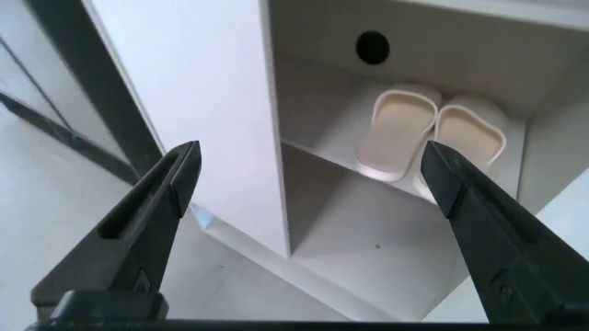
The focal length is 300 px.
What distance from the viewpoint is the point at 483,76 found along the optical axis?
18.27 inches

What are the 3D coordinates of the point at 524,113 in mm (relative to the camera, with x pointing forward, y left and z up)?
(464, -361, 81)

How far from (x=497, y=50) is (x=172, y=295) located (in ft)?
2.636

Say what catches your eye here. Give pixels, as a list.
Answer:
- shelf (317, 116)

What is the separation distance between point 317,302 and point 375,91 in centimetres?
46.0

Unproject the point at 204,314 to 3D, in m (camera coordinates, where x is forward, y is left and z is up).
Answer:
(0.674, 0.199, -0.338)

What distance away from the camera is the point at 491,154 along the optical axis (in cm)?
39.5

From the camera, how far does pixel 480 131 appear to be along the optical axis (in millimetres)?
410

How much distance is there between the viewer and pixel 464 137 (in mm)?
414

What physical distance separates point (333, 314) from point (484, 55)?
1.852 ft

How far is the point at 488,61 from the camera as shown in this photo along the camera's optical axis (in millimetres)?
446

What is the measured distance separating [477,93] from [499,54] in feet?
0.222

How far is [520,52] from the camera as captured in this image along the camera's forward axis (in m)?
0.418

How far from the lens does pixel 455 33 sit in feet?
1.457

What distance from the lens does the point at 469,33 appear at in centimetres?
43.4
